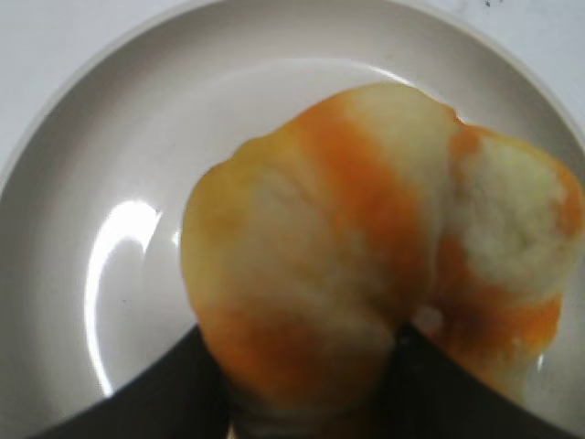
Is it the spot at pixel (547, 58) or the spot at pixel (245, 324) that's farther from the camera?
The spot at pixel (547, 58)
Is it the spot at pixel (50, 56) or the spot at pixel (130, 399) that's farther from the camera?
The spot at pixel (50, 56)
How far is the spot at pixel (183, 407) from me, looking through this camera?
3 in
